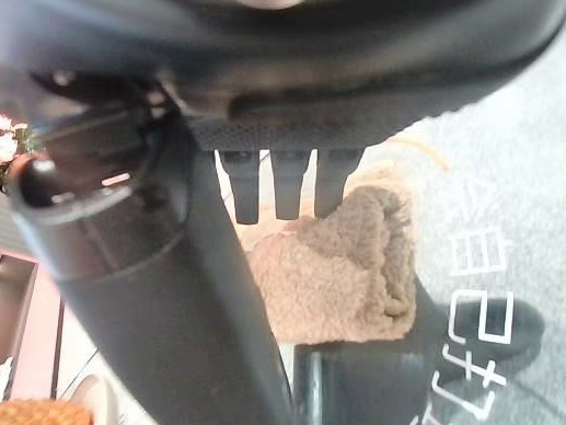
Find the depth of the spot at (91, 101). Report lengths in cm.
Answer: 5.1 cm
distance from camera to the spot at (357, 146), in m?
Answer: 0.078 m
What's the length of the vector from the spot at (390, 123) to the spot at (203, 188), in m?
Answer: 0.038 m
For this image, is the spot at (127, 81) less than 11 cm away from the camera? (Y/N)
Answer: Y
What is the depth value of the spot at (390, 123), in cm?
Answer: 6.7 cm
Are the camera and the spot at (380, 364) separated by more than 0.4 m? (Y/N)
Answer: N
